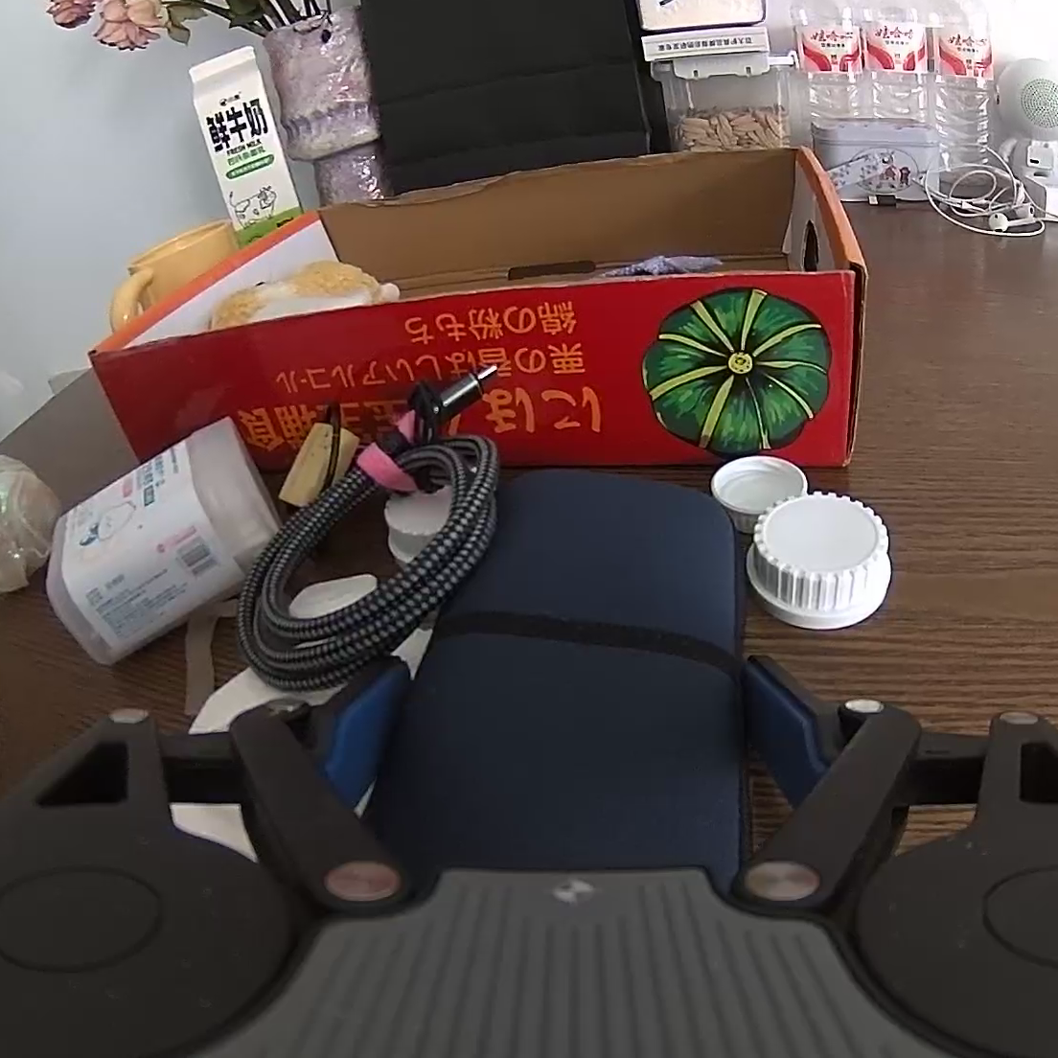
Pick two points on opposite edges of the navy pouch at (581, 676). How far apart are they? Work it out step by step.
Actual size ≈ 6.0 cm
Endpoints: (419, 671), (738, 682)
Size in pixels = sqrt((738 - 419)^2 + (682 - 671)^2) = 319 px
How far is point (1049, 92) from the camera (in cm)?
44.6
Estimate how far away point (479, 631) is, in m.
0.136
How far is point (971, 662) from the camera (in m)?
0.159
